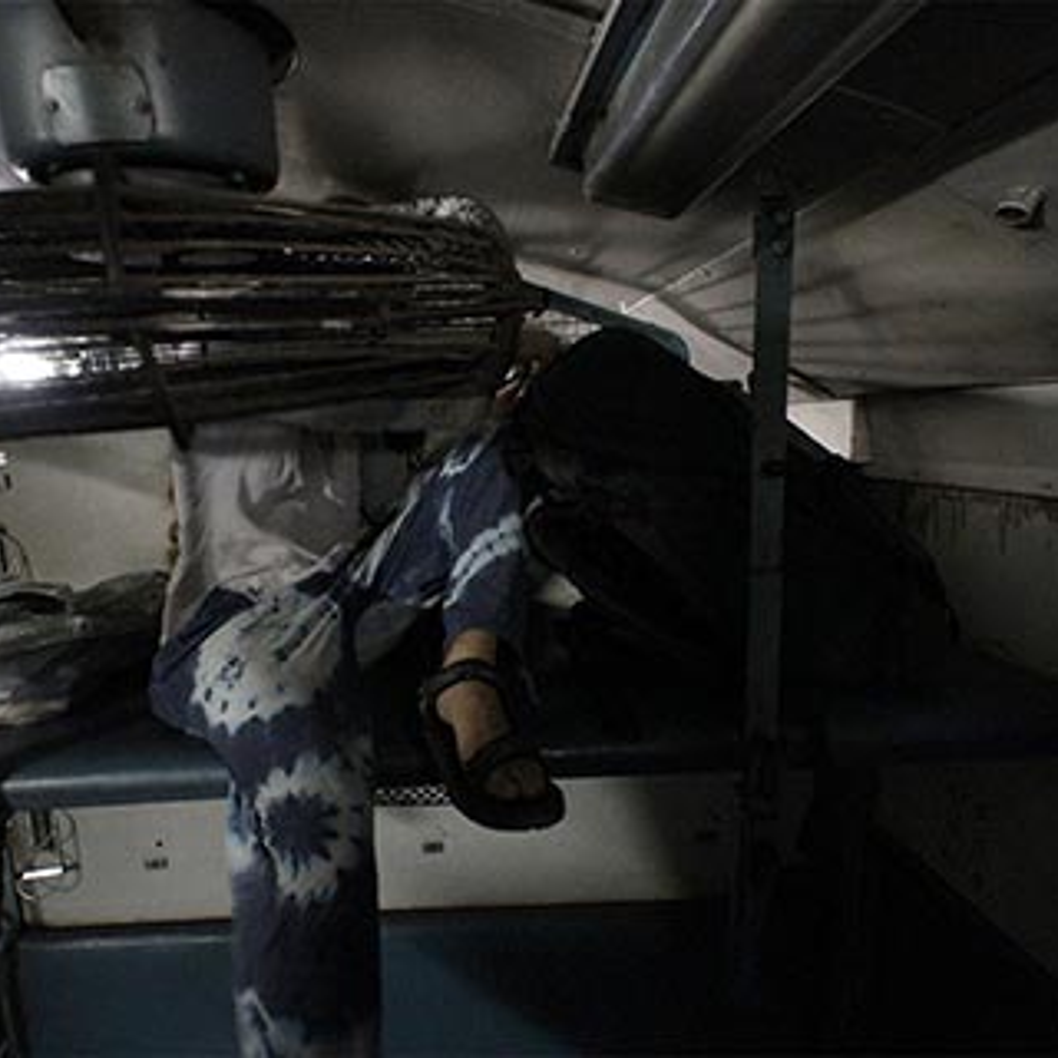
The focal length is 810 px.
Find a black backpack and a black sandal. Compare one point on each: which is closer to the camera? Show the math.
Black backpack: at (689, 524), depth: about 114.9 cm
Black sandal: at (484, 758), depth: about 97.0 cm
Depths: 97.0 < 114.9
Answer: black sandal
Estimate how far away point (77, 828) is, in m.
1.558
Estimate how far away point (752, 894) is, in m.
1.079
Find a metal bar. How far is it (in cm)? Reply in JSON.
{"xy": [765, 593], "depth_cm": 103.2}
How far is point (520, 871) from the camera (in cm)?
155.7
